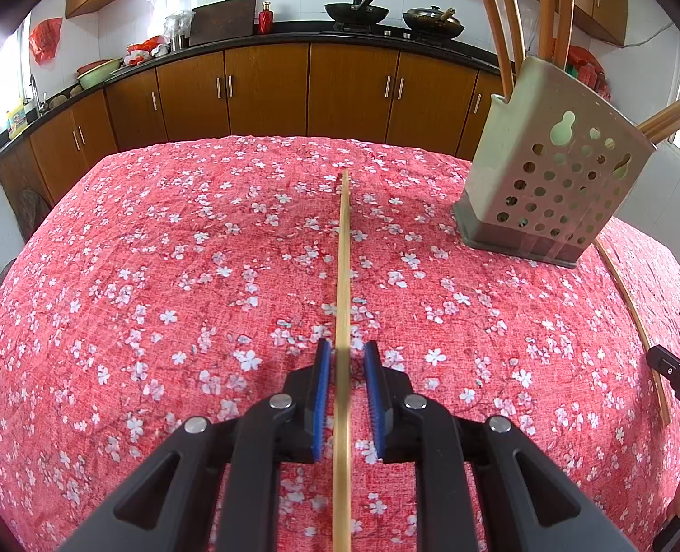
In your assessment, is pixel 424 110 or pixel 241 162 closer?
pixel 241 162

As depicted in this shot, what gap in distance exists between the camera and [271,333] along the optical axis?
13.3cm

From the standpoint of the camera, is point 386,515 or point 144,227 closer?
point 386,515

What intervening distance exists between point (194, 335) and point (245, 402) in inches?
1.81

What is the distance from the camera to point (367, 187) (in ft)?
0.74

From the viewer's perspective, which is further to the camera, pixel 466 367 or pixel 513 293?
pixel 513 293

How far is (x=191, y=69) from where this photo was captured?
0.86 metres

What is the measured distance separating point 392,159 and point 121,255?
263 millimetres

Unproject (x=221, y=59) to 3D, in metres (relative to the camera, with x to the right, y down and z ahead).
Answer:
(-0.526, -0.952, 0.855)

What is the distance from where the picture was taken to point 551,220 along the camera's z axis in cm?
15.8

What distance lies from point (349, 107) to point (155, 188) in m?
1.12

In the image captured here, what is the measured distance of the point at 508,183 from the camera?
14.6 centimetres

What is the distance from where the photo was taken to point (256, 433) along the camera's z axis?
0.199 ft

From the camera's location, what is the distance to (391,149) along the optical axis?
0.28 meters

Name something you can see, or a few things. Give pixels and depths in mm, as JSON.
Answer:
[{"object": "red floral tablecloth", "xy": [167, 281], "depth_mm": 148}]

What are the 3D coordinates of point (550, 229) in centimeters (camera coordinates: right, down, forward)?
(15.9, -3.6, 16.5)

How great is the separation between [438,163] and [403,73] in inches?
40.41

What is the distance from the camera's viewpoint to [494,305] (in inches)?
6.06
